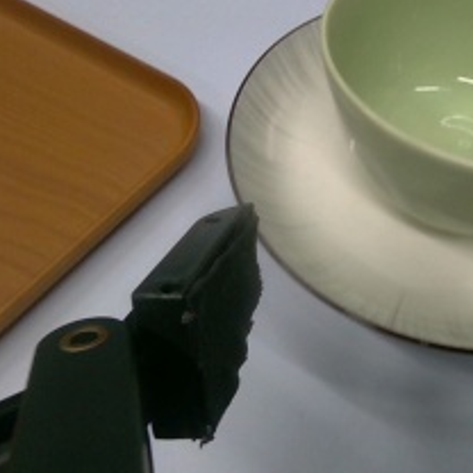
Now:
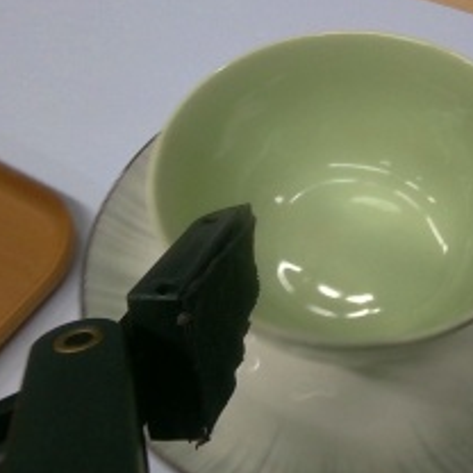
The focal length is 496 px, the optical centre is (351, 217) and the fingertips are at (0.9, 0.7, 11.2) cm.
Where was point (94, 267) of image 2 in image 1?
[236, 138]
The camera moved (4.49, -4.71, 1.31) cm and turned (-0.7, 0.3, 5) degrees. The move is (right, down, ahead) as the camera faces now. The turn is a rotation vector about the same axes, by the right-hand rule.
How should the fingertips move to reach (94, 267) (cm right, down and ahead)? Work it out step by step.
Same point in image 1: (236, 138)
Lens distortion: small
Corrected for the turn = (236, 138) rotated by (0.7, -0.3, -5) degrees = (226, 142)
Disparity in x = 226 - 94 = 132 px
Pixels from centre = 226 - 351 = -125 px
Depth = (focal length * move right - pixels from centre * move ahead) / disparity = (496 * 4.49 - (-125) * 1.31) / 132 = (2227.04 - (-163.75)) / 132 = 2390.79 / 132 = 18.1 cm
Right of the camera = (x - centre x) * depth / focal length = (94 - 351) * 18.1 / 496 = -9.4 cm
Down from the camera = (y - centre y) * depth / focal length = (267 - 217) * 18.1 / 496 = 1.8 cm
Offset = (right, down, depth) - fingertips = (-9.4, 1.8, 18.1) - (0.9, 0.7, 11.2) = (-10.3, 1.1, 6.9) cm
Would the fingertips close on that exact spot? no
